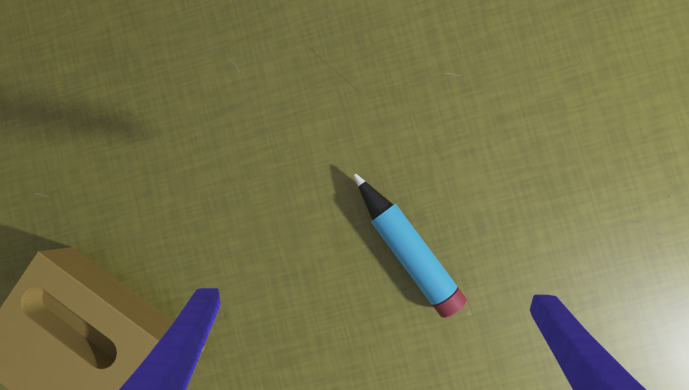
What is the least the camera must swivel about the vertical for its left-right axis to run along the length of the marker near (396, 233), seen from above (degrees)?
54°.
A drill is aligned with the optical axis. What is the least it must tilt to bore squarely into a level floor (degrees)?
4°.
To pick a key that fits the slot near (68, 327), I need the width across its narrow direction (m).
0.02 m.
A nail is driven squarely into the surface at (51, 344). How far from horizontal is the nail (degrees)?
90°.
